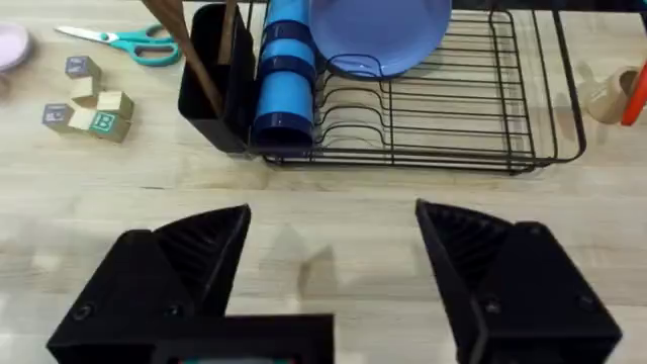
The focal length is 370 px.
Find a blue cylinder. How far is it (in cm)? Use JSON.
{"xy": [284, 76], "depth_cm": 45.3}
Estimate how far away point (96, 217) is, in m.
0.48
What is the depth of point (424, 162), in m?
0.51
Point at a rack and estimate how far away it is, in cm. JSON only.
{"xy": [445, 112], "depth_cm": 53.9}
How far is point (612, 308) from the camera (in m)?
0.45
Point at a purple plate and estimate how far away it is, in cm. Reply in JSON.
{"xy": [379, 31], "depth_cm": 49.4}
